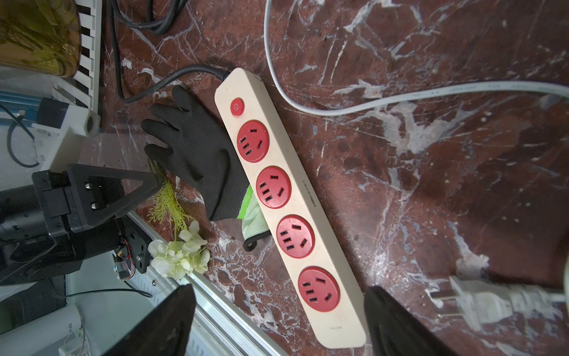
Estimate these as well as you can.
How much left-right adjustment before the fingers are lined up with the white plug near [487, 302]?
Answer: Right: 0.134 m.
How far to the side of the end effector does the glove near [200, 157] lie?
Answer: Left: 0.099 m.
Is the cream power strip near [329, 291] less than 0.18 m from where the fingers end? Return a boolean.
Answer: True
How far must the jaws travel forward to reach the level of the glove near [200, 157]?
Answer: 0.172 m.
